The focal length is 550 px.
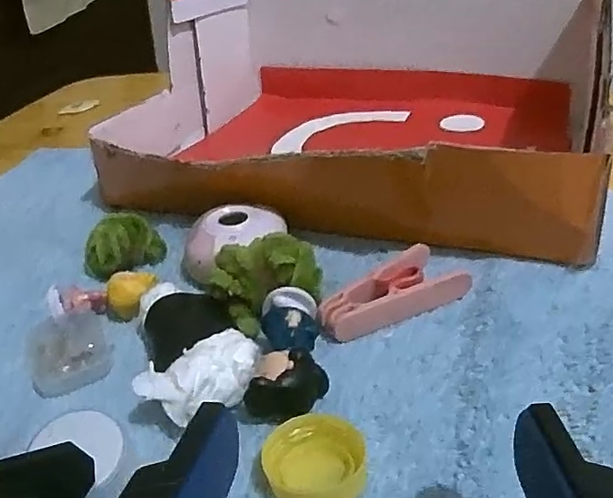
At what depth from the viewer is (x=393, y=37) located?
0.411 metres

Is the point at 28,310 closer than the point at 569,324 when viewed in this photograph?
No

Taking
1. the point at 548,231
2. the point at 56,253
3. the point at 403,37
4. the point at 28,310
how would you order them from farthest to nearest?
the point at 403,37 → the point at 56,253 → the point at 28,310 → the point at 548,231

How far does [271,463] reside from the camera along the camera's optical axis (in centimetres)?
15.2

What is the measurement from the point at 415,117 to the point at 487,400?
280 millimetres

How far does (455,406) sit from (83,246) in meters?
0.220

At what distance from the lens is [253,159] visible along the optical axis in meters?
0.243

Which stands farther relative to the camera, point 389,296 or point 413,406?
point 389,296

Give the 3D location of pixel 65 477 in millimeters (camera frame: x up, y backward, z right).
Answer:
(-60, -130, -67)

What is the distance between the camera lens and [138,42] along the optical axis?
162.4 cm

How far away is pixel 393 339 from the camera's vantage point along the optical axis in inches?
8.10

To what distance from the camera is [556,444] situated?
3.55 inches

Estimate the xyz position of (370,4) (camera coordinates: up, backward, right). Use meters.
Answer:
(0.194, -0.407, 0.046)

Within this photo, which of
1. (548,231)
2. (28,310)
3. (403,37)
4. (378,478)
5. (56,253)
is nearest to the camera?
(378,478)

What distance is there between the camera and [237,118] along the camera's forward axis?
442mm

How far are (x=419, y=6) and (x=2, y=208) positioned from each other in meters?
0.344

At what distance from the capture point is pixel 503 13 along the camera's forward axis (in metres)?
0.365

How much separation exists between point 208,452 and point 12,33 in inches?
55.57

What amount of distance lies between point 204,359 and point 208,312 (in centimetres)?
3.0

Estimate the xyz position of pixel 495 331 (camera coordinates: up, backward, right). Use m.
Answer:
(-0.031, -0.201, 0.072)

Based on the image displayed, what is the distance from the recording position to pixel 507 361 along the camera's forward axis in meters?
0.187

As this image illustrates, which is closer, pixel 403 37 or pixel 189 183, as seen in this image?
pixel 189 183

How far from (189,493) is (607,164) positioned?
195mm
